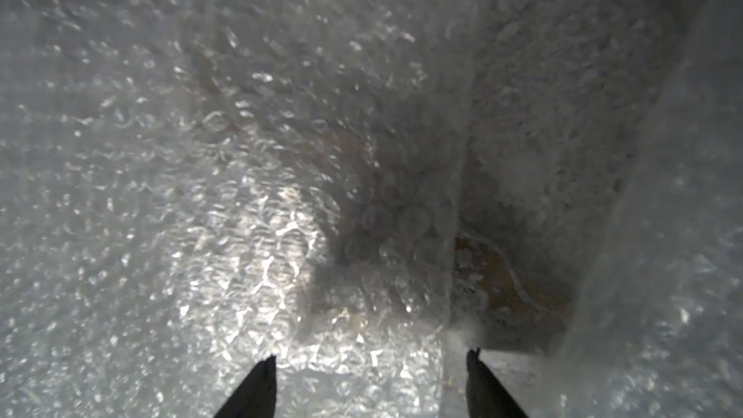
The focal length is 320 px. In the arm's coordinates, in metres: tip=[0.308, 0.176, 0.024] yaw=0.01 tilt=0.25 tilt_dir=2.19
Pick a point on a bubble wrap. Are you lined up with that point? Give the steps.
Bubble wrap: at (199, 88)
Going straight down, the gripper lands at: (385, 348)
Gap right in the image ≈ -0.056 m
Gap up in the image ≈ 0.079 m
Image right, in the arm's axes = (cos(yaw), sin(yaw)) = (cos(0.01), sin(0.01)) = (1.000, 0.010)
Image up, in the arm's axes = (-sin(yaw), cos(yaw)) = (-0.010, 1.000)
Move = gap right * image right + gap up * image up = -0.056 * (1.000, 0.010) + 0.079 * (-0.010, 1.000) = (-0.057, 0.078) m
Target = tip + move = (0.308, 0.176) + (-0.057, 0.078) = (0.251, 0.254) m
Length of the move = sqrt((-0.057)^2 + 0.078^2) = 0.097 m
Lined up (within 0.02 m)? 0.097 >= 0.02, so no
